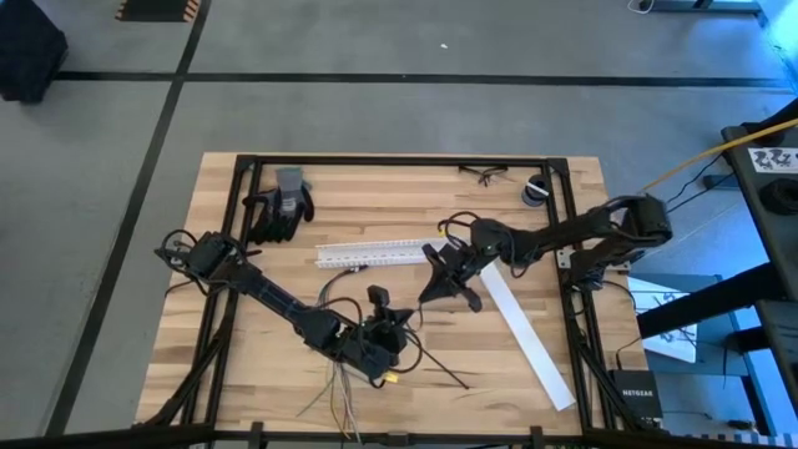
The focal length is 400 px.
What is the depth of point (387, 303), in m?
0.831
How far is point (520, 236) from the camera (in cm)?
83.5
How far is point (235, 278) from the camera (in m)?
0.667
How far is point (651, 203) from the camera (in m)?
0.691
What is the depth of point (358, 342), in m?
0.757
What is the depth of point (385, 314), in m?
0.850
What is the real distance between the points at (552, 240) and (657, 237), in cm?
17.2
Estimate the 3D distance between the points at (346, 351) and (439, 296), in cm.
22.8
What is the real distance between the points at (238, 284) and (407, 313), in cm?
38.6
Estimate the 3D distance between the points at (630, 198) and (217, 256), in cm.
73.7
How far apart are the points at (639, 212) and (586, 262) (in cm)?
22.5
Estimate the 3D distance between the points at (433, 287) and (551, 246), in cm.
25.3
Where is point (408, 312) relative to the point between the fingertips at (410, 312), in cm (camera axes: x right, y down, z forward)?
-0.6, -0.4, -1.7
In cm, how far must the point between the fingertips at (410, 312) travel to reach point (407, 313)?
2.3
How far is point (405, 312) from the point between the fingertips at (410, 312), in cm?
2.3
